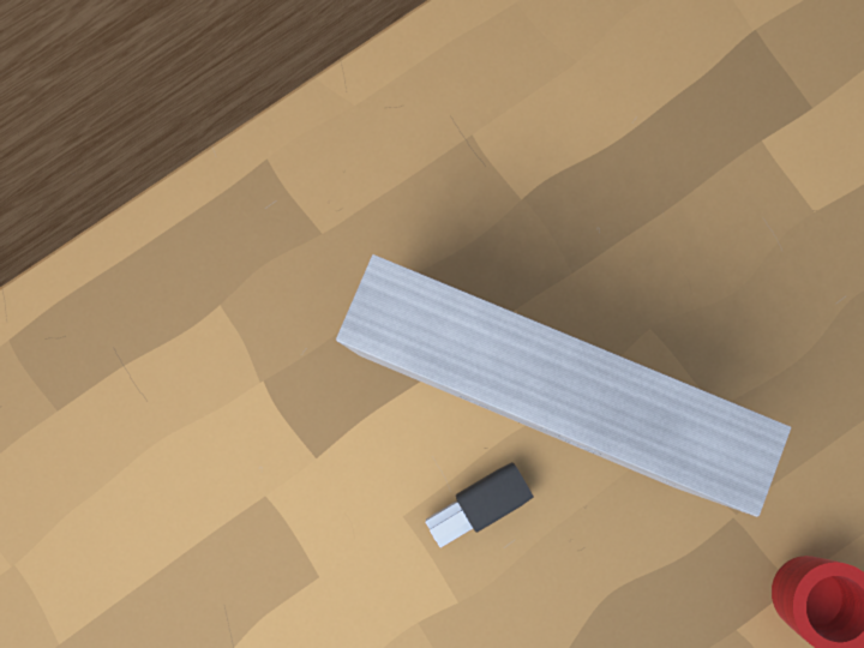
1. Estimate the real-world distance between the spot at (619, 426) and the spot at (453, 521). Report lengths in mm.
Approximately 90mm.
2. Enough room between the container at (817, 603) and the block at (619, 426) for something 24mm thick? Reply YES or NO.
YES.
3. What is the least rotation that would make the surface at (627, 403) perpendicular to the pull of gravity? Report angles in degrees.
Approximately 0°.
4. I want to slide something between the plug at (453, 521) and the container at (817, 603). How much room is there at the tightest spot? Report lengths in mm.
Approximately 102mm.
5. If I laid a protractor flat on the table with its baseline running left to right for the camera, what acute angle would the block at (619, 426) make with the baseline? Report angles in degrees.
Approximately 23°.
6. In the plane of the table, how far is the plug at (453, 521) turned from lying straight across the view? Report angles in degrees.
Approximately 30°.
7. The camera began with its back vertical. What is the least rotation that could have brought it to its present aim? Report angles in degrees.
Approximately 84°.
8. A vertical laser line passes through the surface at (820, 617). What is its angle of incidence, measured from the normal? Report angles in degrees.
Approximately 1°.
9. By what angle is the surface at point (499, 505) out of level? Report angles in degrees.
Approximately 1°.
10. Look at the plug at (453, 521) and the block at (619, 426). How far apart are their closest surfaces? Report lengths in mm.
Approximately 16mm.
